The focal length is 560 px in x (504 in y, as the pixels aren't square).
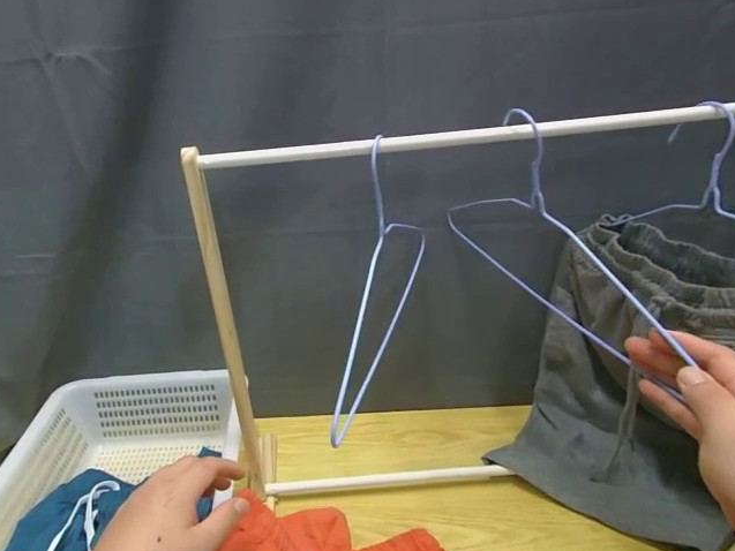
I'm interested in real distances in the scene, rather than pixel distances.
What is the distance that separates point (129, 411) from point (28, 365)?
0.500 feet

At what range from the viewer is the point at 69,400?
0.725 metres

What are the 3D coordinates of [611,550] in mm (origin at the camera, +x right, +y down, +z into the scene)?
(239, 305, 600)

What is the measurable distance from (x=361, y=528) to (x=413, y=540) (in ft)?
0.242

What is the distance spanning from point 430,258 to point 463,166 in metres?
0.134

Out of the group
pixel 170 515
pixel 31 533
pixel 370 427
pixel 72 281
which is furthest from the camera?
pixel 370 427

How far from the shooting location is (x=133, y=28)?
58.9 cm

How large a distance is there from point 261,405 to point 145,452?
0.184m

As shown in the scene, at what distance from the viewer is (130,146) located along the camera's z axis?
25.40 inches

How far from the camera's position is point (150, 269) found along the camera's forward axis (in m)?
0.711

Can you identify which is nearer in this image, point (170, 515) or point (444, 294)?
point (170, 515)

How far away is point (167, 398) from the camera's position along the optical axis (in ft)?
2.481

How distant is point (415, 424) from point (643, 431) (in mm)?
269

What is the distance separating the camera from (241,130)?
652 millimetres

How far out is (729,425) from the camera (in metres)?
0.361

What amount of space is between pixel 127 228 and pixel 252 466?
0.358m

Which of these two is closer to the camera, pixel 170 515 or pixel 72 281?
pixel 170 515

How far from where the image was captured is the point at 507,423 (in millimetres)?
791

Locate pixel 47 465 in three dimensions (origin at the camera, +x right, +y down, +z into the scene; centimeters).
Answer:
(-39.0, 25.9, 64.0)

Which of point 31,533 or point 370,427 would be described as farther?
point 370,427

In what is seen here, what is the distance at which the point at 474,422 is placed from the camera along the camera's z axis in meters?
0.795

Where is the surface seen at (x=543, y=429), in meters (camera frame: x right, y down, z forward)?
(0.218, 0.217, 0.750)

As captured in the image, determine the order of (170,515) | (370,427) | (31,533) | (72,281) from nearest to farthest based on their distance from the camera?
(170,515) → (31,533) → (72,281) → (370,427)
